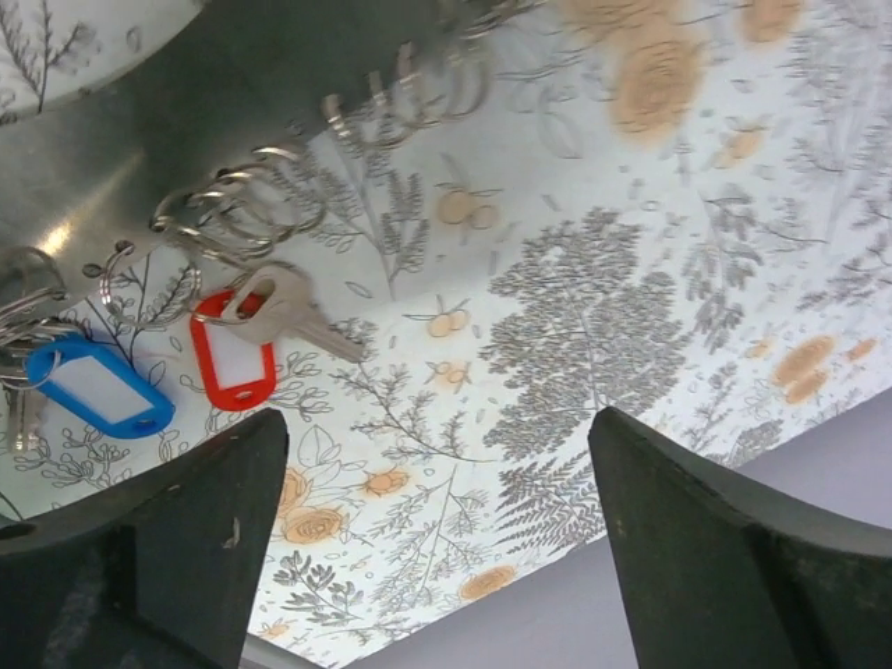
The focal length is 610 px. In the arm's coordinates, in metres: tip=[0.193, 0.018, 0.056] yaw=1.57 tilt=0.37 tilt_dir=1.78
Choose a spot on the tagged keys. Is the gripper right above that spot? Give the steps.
Tagged keys: at (99, 388)
Going straight down, the gripper lands at: (375, 280)
Offset right in the picture ≈ -0.084 m
Offset up in the picture ≈ -0.011 m
Picture right, in the arm's axes = (cos(yaw), sin(yaw)) = (cos(1.57), sin(1.57)) = (0.001, 1.000)
Picture up, in the arm's axes = (-sin(yaw), cos(yaw)) = (-1.000, 0.001)
Move = offset right × picture right + offset up × picture up = -0.084 × (0.001, 1.000) + (-0.011) × (-1.000, 0.001) = (0.011, -0.084) m
Target = tip + move = (0.193, 0.018) + (0.011, -0.084) = (0.204, -0.066) m
Length of the move = √(0.011² + (-0.084)²) = 0.085 m
Lined up (within 0.02 m)? 0.085 ≥ 0.02, so no
